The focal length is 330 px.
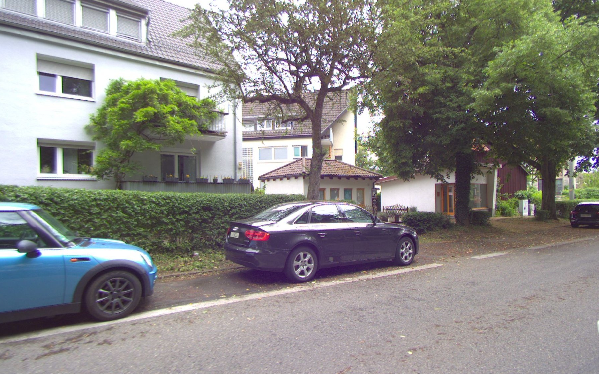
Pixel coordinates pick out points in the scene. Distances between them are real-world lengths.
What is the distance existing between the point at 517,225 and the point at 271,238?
16.6 meters

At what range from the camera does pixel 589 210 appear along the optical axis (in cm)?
1765

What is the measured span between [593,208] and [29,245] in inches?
923

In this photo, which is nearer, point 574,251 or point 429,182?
point 574,251

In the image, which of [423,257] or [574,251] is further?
[574,251]

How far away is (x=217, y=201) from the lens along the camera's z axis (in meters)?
7.64

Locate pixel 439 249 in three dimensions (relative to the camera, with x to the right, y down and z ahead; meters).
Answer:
(3.85, 1.66, 8.97)

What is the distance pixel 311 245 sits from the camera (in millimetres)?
6044

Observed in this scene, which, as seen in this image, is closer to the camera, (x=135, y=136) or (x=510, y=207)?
(x=135, y=136)

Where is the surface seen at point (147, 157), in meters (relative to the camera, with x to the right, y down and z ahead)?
(-6.32, -1.18, 13.59)

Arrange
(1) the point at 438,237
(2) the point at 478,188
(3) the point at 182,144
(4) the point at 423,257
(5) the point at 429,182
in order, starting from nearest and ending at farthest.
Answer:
1. (4) the point at 423,257
2. (1) the point at 438,237
3. (3) the point at 182,144
4. (5) the point at 429,182
5. (2) the point at 478,188

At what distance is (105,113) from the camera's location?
11.0m

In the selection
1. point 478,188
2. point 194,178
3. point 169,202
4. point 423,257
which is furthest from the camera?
point 478,188

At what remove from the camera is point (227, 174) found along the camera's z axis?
15.7 metres

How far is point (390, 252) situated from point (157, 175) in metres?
10.5

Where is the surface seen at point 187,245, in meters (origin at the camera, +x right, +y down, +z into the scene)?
(-2.55, 1.29, 7.37)

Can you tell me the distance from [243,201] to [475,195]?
3261 centimetres

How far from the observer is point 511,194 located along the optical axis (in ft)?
94.3

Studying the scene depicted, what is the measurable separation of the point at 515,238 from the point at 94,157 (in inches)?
579

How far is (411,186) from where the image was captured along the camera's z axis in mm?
26584

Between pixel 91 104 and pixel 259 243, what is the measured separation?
10.7 meters

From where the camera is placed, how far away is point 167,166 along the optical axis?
17.2 metres

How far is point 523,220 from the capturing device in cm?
1960
